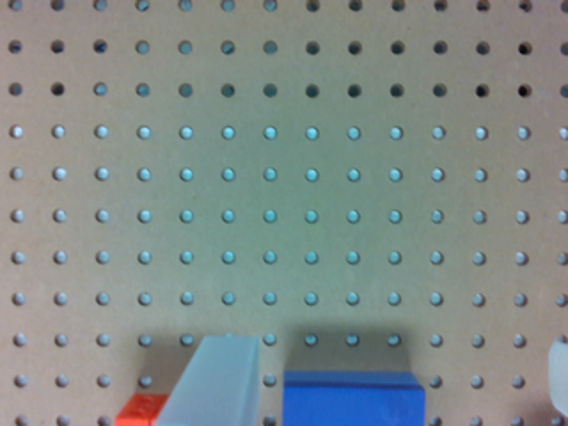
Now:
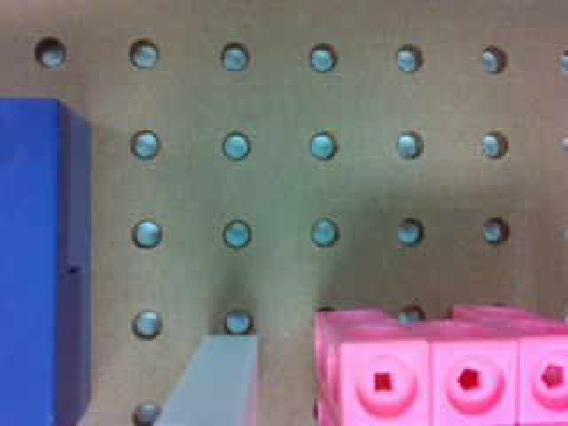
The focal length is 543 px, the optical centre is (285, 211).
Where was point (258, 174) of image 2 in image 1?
[487, 396]
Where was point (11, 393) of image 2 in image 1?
out of view
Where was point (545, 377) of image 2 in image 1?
out of view
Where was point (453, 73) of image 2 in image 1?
out of view
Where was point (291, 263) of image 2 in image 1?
out of view
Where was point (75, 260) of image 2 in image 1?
out of view
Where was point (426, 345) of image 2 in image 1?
out of view
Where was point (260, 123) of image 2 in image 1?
[488, 372]
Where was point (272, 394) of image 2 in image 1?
out of view
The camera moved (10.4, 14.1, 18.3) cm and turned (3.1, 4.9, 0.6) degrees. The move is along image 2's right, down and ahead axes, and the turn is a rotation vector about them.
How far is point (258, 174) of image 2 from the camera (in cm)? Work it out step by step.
In image 1: (487, 396)
Lens distortion: small
Without the rotation = (487, 396) rotated by (-3.1, -4.9, -0.6) degrees = (441, 422)
Parallax in y = 422 − 174 = 248 px
Pixels from centre = 422 − 211 = 211 px
Depth = (focal length × move down − pixels from centre × move ahead) ÷ parallax = (543 × 14.1 − 211 × 18.3) ÷ 248 = (7656.3 − 3861.3) ÷ 248 = 3795 ÷ 248 = 15.3 cm
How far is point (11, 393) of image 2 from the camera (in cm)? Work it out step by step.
In image 1: out of view, so can't triangulate
Estimated depth ≈ 12.1 cm
